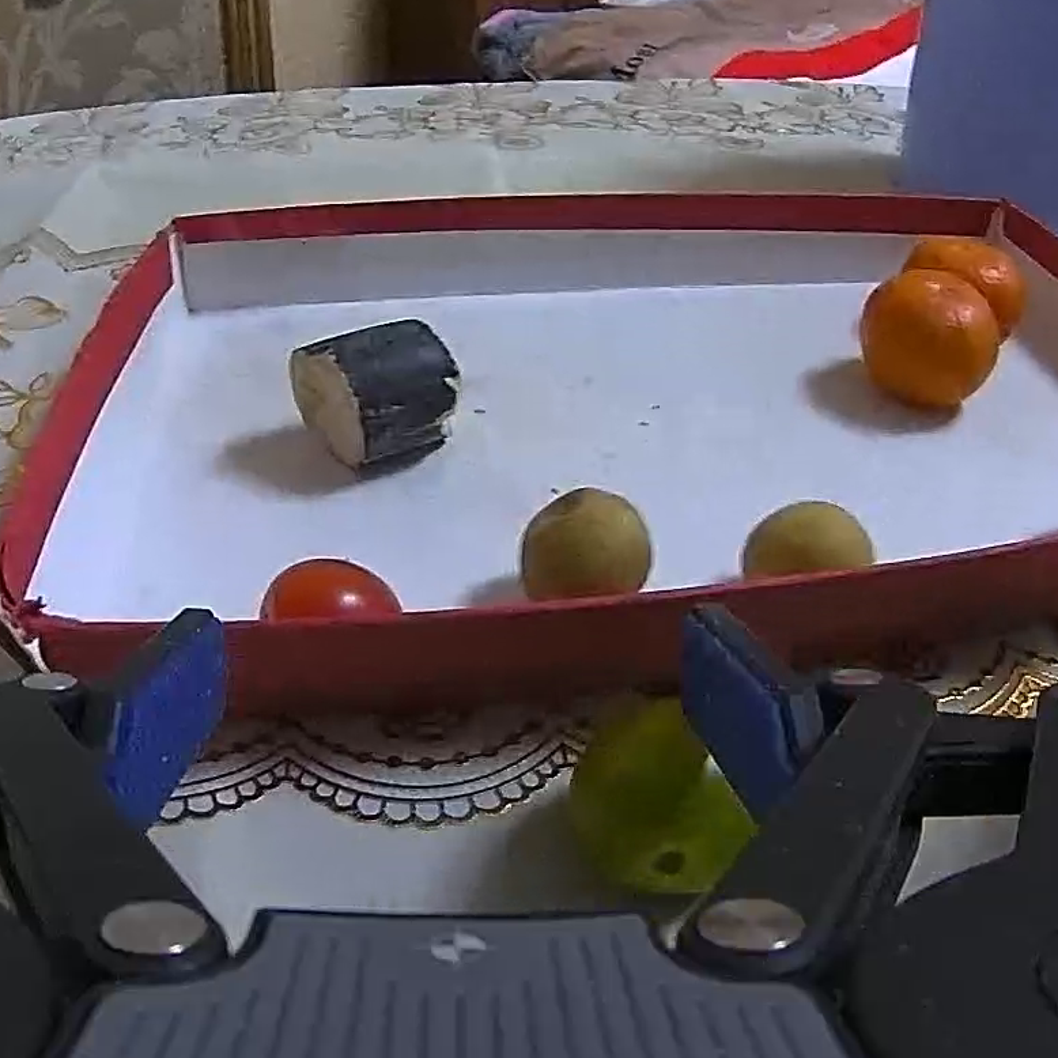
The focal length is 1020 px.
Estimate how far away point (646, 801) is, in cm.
15.0
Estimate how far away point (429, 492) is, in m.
0.262
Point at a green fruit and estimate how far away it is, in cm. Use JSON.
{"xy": [656, 820], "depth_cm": 14.9}
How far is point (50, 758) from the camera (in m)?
0.081
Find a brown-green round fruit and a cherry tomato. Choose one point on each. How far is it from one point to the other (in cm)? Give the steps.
Brown-green round fruit: at (588, 544), depth ≈ 20.4 cm
Cherry tomato: at (316, 586), depth ≈ 19.5 cm
Gap in the image plane ≈ 5.4 cm
Depth gap = 20.4 - 19.5 = 0.9 cm
Total distance = √(gap in the image plane² + depth gap²) = √(5.4² + 0.9²) = 5.5 cm
